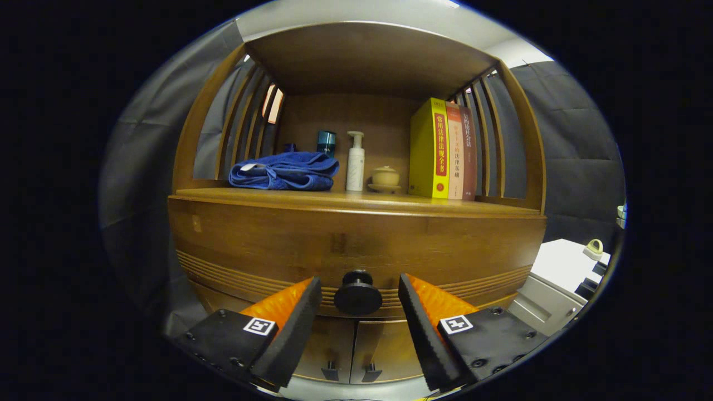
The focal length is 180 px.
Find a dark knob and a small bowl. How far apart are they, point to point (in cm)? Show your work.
Dark knob: at (357, 297), depth ≈ 13.1 cm
Small bowl: at (385, 176), depth ≈ 48.2 cm
Offset in the image plane ≈ 19.1 cm
Depth offset = 48.2 - 13.1 = 35.1 cm
Straight-line distance = √(offset in the image plane² + depth offset²) = √(19.1² + 35.1²) = 40.0 cm
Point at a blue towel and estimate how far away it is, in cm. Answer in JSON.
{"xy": [291, 170], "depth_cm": 27.4}
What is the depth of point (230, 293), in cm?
16.3
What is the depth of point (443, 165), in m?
0.378
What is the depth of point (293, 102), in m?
0.536
